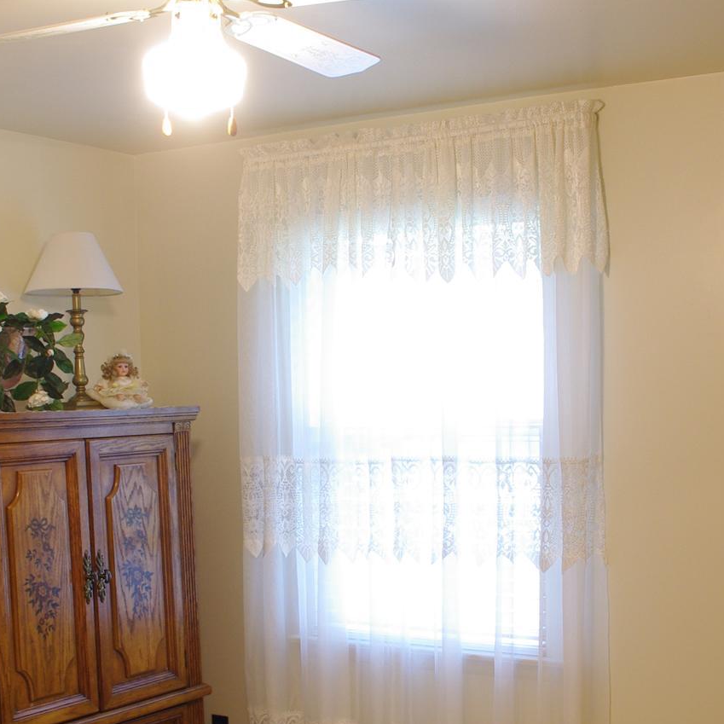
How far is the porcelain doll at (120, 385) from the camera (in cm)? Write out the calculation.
Edges: (88, 391), (149, 391)
Real size ≈ 17.8 cm
Size in the image = 149 - 88 = 61 px
Focal length ≈ 1310 px
Depth = focal length * real size / size in the image = 1310 * 17.8 / 61 = 382.3 cm
